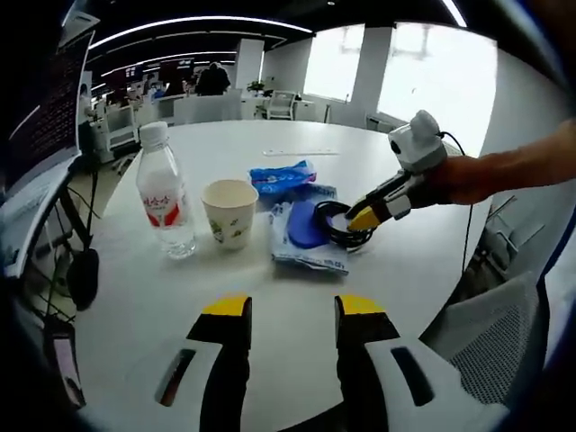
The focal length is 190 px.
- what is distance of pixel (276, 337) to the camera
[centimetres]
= 17.1
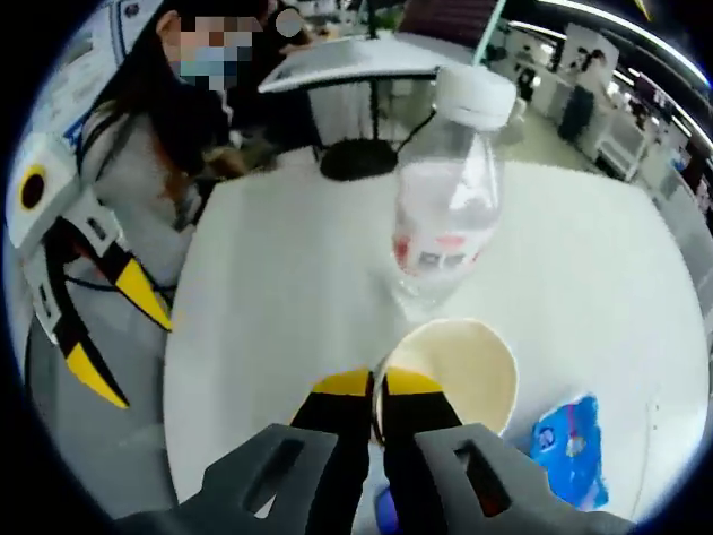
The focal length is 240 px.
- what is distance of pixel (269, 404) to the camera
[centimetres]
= 16.0
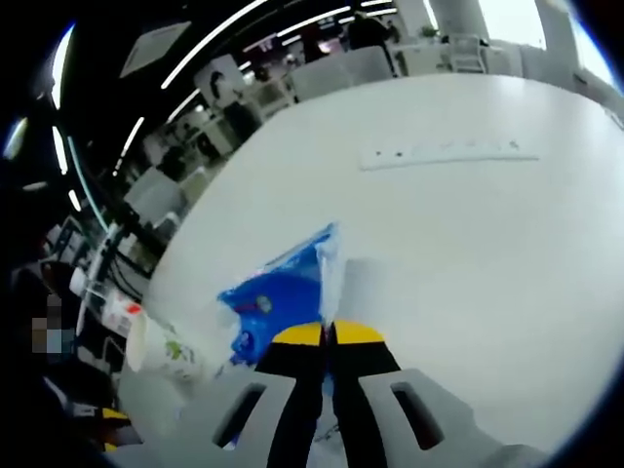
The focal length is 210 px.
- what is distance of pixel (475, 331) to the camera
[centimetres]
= 11.1
